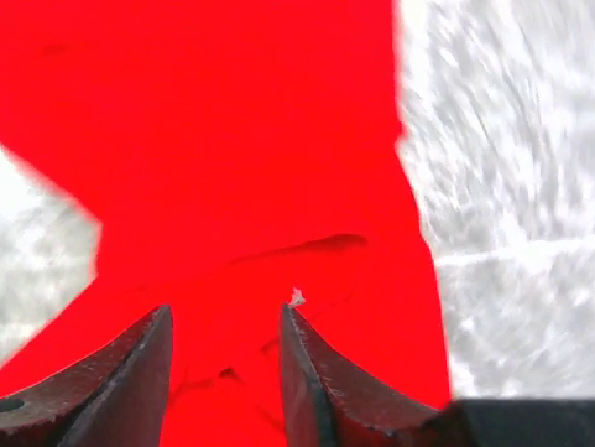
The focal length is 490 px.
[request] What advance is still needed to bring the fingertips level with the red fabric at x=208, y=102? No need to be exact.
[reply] Approx. 6 in.
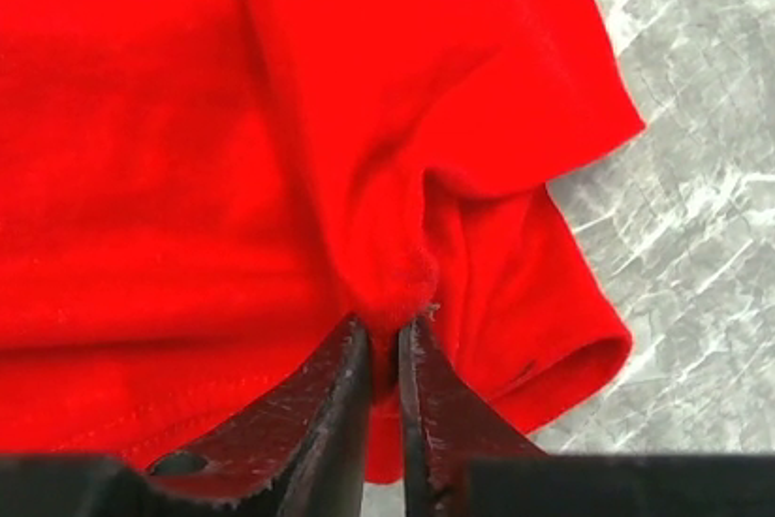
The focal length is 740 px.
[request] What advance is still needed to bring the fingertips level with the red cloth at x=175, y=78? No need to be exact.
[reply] Approx. 2 in.
